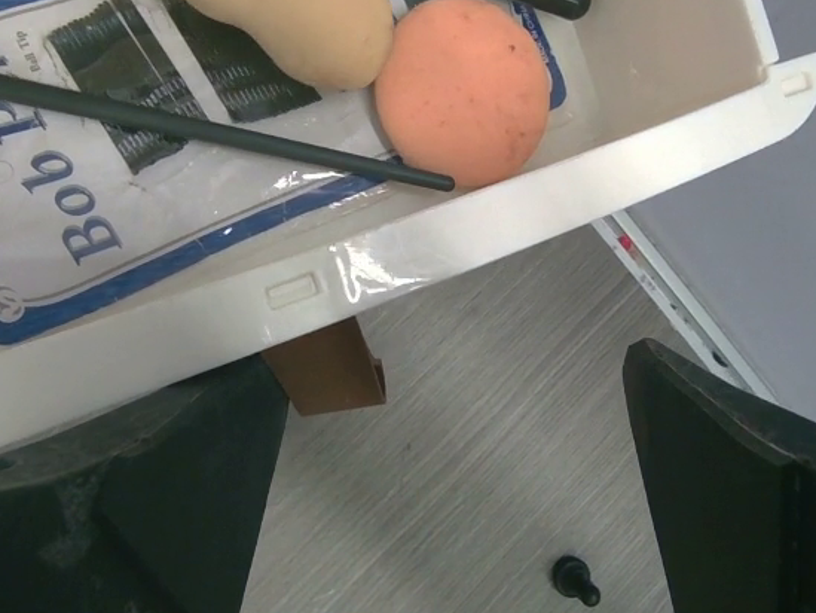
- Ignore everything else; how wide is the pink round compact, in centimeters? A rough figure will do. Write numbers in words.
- Five centimetres
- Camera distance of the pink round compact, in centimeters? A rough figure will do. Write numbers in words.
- Eighteen centimetres
